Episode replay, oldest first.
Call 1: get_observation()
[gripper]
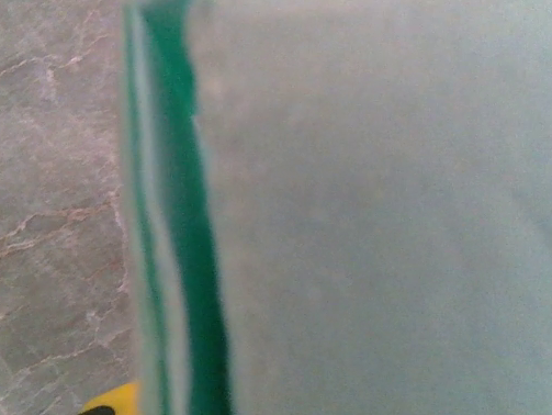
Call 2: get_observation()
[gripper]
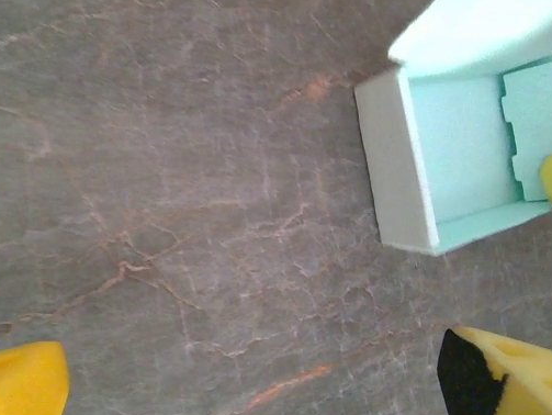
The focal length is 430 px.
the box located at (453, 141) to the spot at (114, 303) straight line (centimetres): 24.4
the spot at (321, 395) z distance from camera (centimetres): 26.0
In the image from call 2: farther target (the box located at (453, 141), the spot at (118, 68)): box located at (453, 141)
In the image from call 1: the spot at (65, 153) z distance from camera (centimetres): 17.4
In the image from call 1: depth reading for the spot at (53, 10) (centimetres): 16.9
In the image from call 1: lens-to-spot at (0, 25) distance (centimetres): 15.6
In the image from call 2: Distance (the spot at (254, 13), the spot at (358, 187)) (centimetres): 12.2
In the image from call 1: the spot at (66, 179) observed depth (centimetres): 17.4
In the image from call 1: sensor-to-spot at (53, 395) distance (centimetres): 17.1
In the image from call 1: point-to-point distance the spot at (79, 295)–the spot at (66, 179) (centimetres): 5.0
